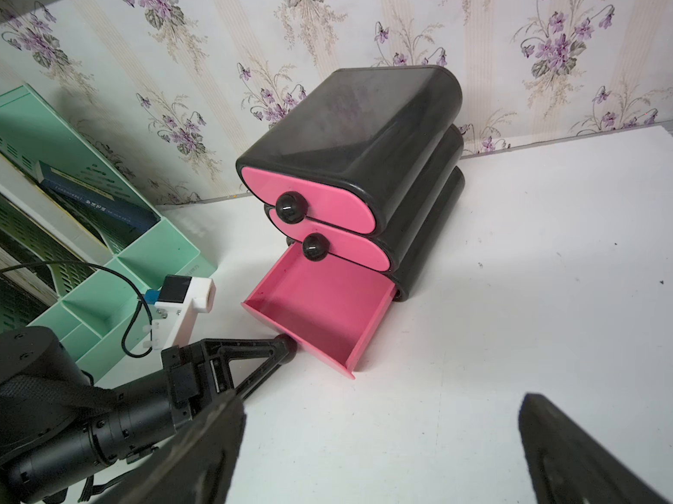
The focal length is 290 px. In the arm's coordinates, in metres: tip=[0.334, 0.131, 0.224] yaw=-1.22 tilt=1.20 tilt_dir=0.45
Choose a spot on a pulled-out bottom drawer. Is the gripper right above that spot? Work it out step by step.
Pulled-out bottom drawer: pixel (330, 309)
Going straight down, the gripper lands at: (438, 477)
Offset right in the image ≈ -0.118 m
Offset up in the image ≈ 0.164 m
Image right, in the arm's axes = (cos(yaw), sin(yaw)) = (cos(-1.22), sin(-1.22)) = (0.344, -0.939)
Image up, in the arm's axes = (-sin(yaw), cos(yaw)) = (0.939, 0.344)
Move = offset right × image right + offset up × image up = -0.118 × (0.344, -0.939) + 0.164 × (0.939, 0.344) = (0.113, 0.167) m
New position = tip + move = (0.334, 0.131) + (0.113, 0.167) = (0.447, 0.298) m
Length of the move = √(0.113² + 0.167²) = 0.202 m
Lined up (within 0.02 m)? 0.202 ≥ 0.02, so no
